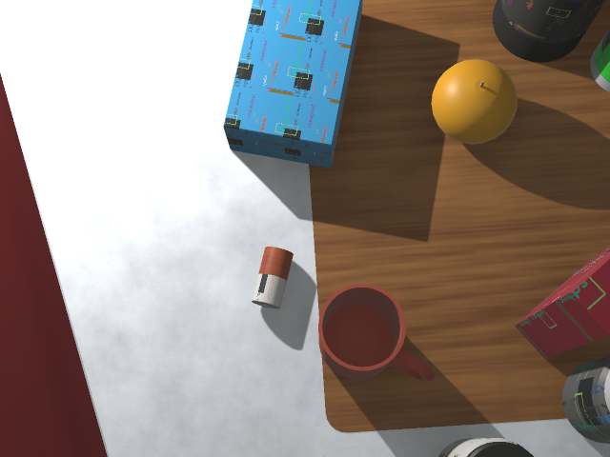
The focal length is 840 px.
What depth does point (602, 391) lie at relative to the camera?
0.62m

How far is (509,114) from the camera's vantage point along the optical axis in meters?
0.73

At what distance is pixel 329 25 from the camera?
0.74 metres

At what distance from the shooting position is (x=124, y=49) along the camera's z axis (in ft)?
2.65

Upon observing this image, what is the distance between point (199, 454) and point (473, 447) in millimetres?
243

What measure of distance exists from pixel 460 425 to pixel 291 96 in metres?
0.32

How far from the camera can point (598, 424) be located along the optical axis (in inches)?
25.24

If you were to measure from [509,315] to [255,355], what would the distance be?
226 millimetres

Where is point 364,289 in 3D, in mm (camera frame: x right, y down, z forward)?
(47, 49, 665)

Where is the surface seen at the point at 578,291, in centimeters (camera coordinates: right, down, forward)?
(18.6, 4.3, 57.1)

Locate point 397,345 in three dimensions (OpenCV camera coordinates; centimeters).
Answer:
(7.2, 9.0, 64.6)

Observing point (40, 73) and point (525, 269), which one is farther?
point (40, 73)

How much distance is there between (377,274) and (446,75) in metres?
0.19

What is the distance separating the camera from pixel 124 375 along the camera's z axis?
2.401 feet

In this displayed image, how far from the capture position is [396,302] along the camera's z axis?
0.65 metres

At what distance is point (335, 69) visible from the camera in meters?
0.73

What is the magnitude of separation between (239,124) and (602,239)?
34.1 centimetres

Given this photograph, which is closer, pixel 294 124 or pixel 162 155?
pixel 294 124

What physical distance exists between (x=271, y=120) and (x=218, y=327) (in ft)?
0.61

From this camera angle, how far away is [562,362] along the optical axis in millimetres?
727
